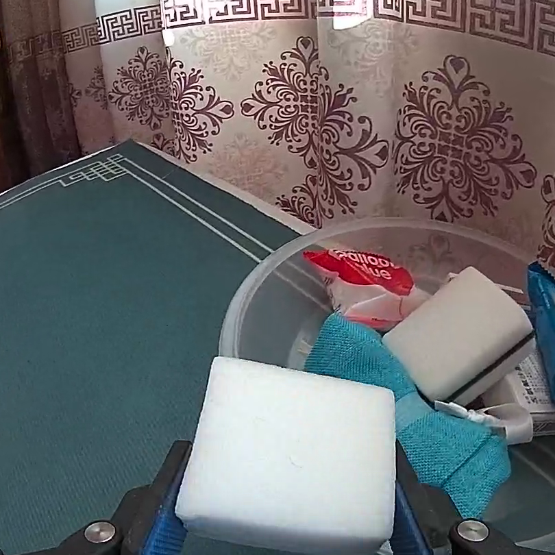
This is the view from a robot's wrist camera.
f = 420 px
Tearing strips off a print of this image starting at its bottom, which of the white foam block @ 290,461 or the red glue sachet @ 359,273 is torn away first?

The white foam block

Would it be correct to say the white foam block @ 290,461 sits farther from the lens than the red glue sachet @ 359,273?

No

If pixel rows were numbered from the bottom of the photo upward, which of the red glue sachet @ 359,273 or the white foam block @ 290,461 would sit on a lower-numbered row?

The white foam block

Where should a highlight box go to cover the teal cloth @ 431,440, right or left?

Right

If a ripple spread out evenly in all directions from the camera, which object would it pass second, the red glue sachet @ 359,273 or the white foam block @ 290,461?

The red glue sachet

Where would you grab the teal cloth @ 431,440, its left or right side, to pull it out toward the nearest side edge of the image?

Right

